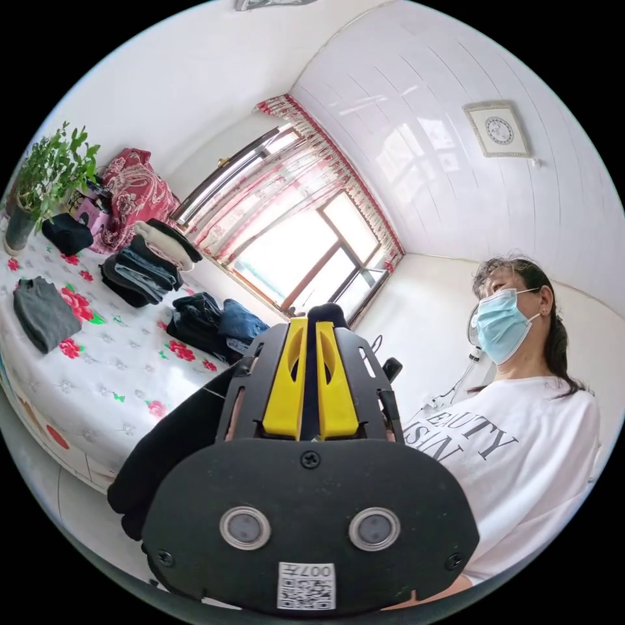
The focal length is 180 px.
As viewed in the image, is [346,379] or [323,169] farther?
[323,169]

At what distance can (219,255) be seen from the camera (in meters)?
1.93

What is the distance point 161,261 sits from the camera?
0.69 meters

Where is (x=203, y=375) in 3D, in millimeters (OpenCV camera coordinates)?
(-502, 265, 703)

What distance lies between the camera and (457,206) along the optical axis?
1.54 metres

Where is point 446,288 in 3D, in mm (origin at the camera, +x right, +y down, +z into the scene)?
(1814, -398, 2141)

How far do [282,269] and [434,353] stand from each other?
227.6 cm

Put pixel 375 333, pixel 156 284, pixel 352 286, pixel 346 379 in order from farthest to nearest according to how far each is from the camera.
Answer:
pixel 352 286
pixel 375 333
pixel 156 284
pixel 346 379

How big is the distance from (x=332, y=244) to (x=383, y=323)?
4.732 feet

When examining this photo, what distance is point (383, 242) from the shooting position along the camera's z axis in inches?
113.53

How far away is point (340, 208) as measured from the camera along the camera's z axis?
102.02 inches

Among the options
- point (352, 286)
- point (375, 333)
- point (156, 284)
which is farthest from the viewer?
point (352, 286)

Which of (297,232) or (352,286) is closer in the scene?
(297,232)

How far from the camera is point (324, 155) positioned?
6.340 ft

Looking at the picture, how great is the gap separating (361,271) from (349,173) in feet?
5.34

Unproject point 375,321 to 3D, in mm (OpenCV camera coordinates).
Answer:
(902, 66, 2645)

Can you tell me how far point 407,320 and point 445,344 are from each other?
63.7 centimetres

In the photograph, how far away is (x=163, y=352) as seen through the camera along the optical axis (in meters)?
0.60

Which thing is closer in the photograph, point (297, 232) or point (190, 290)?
point (190, 290)

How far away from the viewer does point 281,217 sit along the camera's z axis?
6.844ft

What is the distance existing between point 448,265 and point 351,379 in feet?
10.14

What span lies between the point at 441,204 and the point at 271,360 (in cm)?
269.0

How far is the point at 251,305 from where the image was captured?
2297 mm
